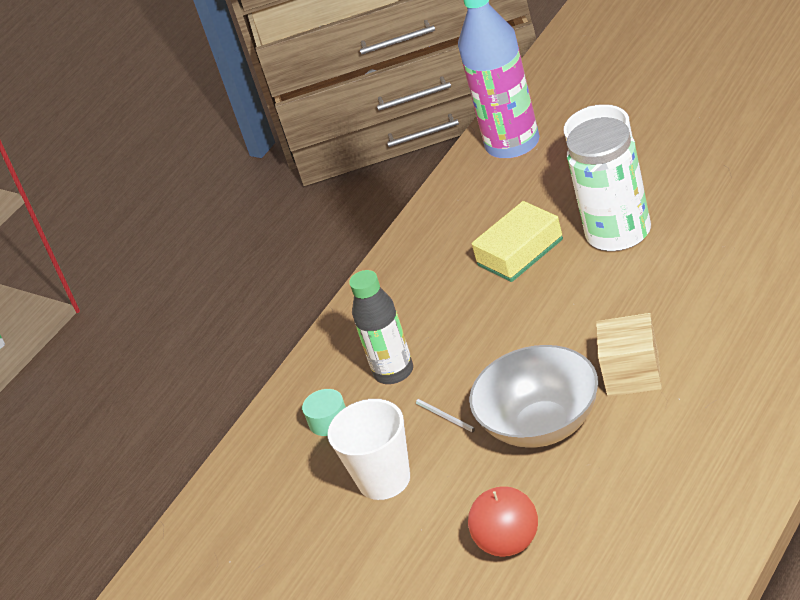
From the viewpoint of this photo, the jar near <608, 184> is 6.8 ft away.
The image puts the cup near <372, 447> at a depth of 6.5 ft.
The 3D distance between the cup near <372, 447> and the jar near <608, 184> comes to 1.3 ft.
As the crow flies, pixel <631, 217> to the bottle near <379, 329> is 1.0 ft.
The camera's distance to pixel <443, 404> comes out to 6.7 ft.
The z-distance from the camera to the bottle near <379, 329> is 6.6 ft.
